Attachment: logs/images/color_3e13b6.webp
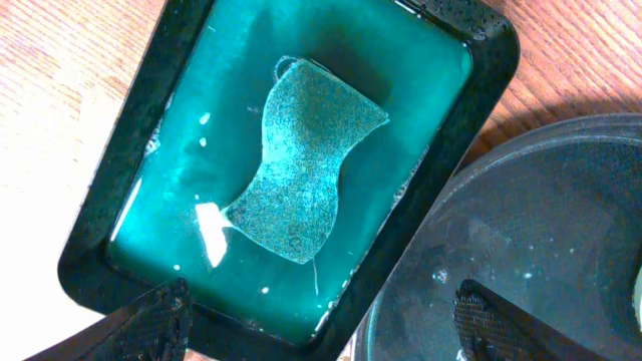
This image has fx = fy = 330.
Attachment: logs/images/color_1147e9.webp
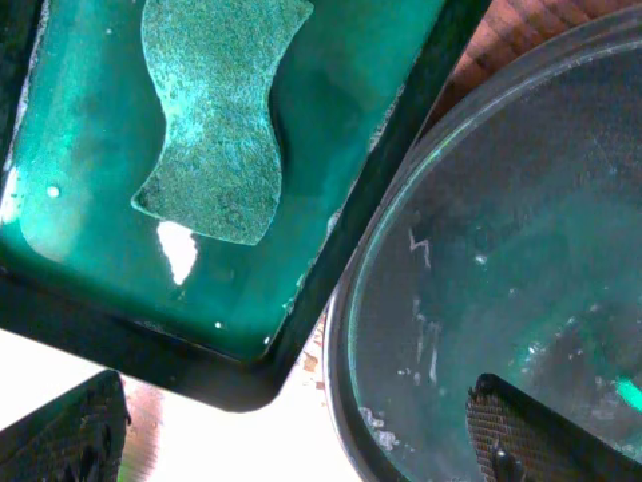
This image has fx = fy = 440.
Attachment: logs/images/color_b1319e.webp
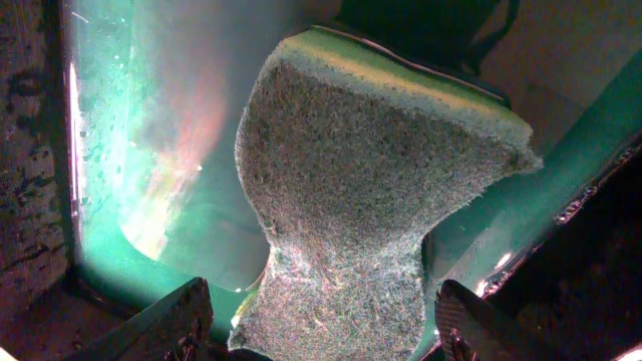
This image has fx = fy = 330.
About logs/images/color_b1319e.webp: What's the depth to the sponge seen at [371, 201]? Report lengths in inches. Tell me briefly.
3.1 inches.

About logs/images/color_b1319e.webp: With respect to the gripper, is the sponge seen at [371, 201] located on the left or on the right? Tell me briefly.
Right for the sponge seen at [371, 201].

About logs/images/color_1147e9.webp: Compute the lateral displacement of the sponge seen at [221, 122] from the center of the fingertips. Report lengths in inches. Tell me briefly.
Looks like 1.4 inches left.

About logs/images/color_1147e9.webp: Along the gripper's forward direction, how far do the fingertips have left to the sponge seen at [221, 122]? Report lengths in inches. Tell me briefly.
Roughly 5.2 inches.

